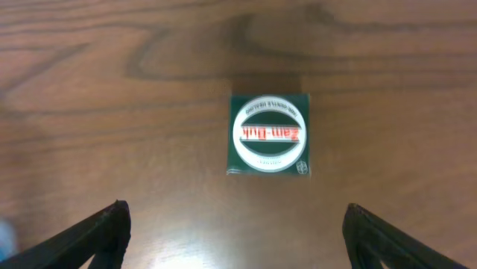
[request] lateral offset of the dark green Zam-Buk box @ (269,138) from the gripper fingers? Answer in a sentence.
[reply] The lateral shift required before the jaws line up with the dark green Zam-Buk box @ (269,138) is 0.025 m to the right.
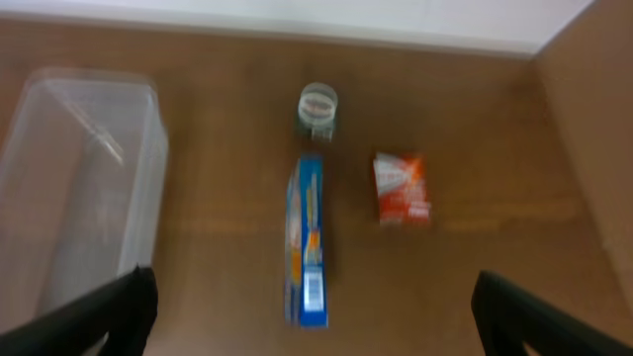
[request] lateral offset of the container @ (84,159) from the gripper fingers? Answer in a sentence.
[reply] The lateral shift required before the jaws line up with the container @ (84,159) is 0.302 m to the left.
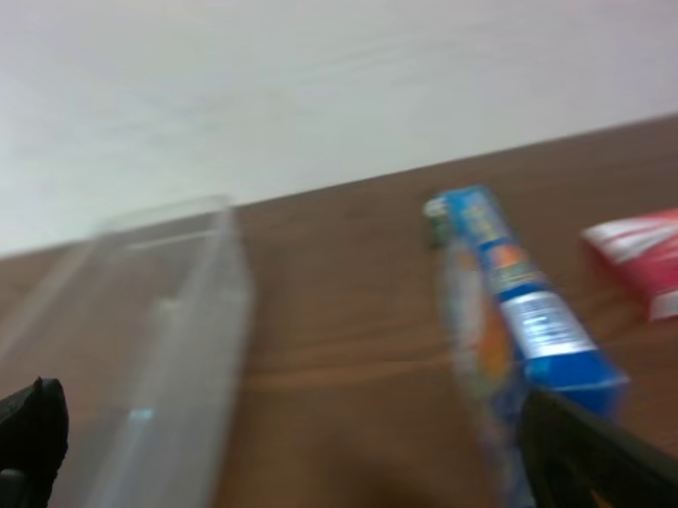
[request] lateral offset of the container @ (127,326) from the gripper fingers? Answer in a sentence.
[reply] The lateral shift required before the jaws line up with the container @ (127,326) is 0.152 m to the left.
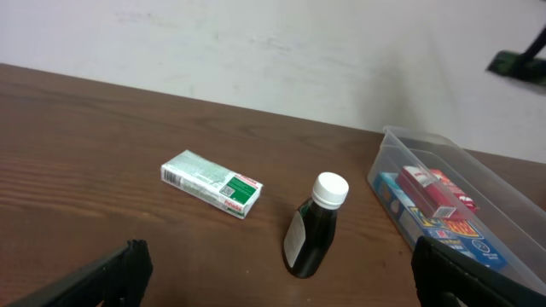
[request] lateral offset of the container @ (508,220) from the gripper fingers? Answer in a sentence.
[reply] The lateral shift required before the jaws line up with the container @ (508,220) is 0.306 m to the right.
